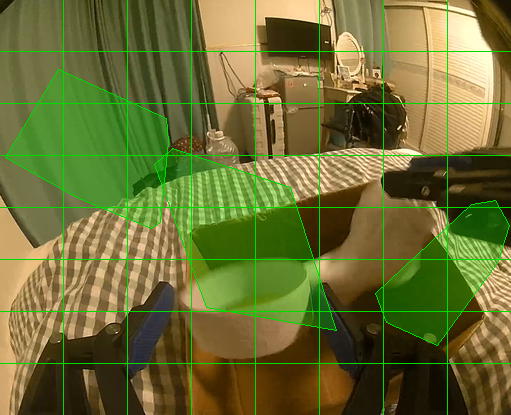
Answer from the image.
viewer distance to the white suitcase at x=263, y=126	5.6 feet
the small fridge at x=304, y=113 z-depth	5.8 feet
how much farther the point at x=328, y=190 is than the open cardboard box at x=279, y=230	0.5 feet
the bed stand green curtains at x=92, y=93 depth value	3.5 feet
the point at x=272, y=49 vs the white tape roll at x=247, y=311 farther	The point at x=272, y=49
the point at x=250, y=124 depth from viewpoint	5.8 feet
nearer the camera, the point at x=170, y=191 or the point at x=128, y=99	The point at x=170, y=191
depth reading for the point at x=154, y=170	6.8 feet
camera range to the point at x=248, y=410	0.4 feet
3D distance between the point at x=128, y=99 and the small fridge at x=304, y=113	5.3 feet
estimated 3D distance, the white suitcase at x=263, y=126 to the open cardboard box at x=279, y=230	5.4 feet
